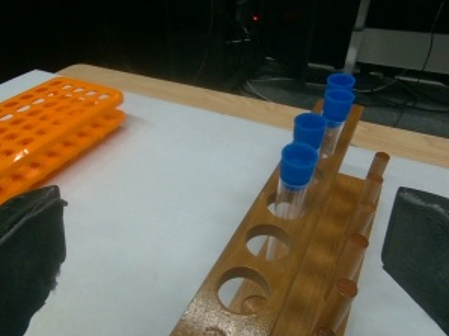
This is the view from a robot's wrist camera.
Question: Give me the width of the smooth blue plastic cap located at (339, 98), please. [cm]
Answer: 1.5 cm

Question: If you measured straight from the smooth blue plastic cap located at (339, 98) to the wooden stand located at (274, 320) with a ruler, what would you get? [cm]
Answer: 13.6 cm

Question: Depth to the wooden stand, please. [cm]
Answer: 13.1 cm

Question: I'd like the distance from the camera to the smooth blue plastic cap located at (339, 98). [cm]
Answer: 19.7 cm

